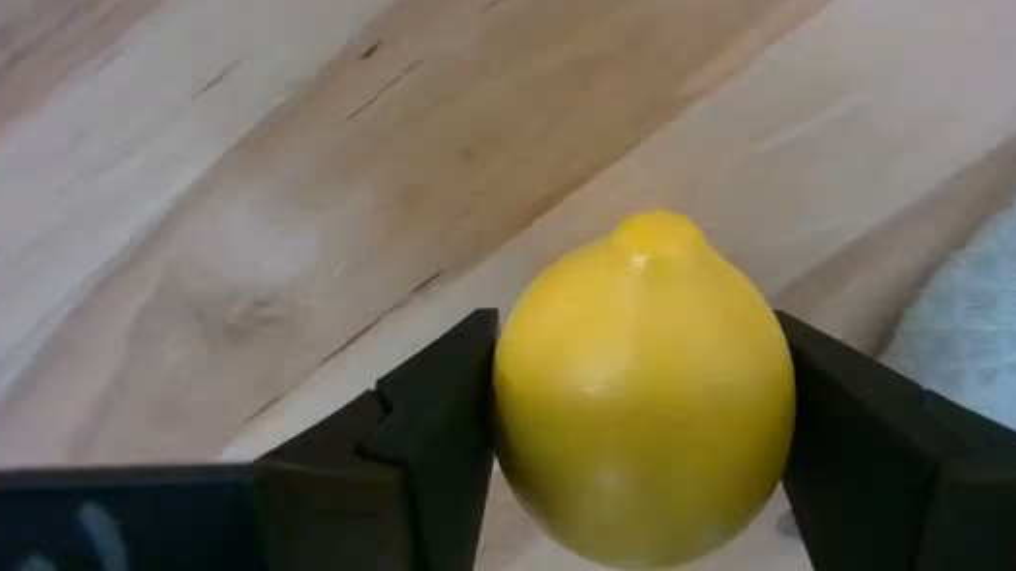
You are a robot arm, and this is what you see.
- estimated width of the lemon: 4 centimetres
